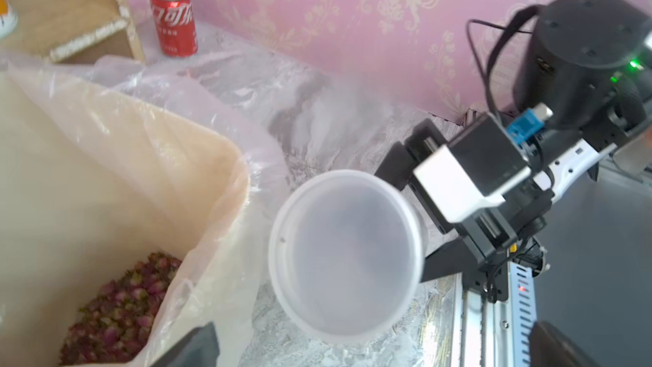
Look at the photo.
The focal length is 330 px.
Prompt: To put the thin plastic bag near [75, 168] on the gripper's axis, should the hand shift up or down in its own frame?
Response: down

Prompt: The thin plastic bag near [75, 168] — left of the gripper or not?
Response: yes

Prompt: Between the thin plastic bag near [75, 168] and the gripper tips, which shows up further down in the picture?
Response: the gripper tips

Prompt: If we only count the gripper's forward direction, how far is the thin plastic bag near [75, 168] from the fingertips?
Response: 0.181 metres

